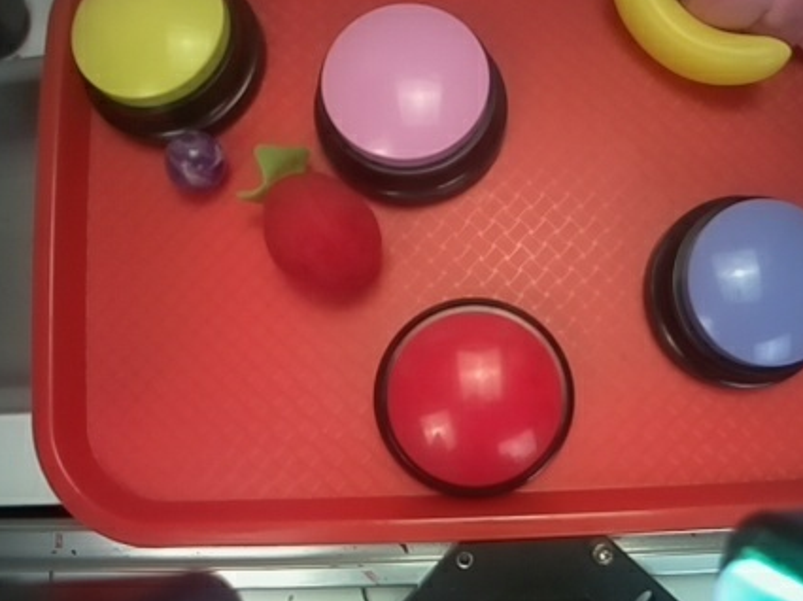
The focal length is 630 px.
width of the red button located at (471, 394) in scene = 7.8 centimetres
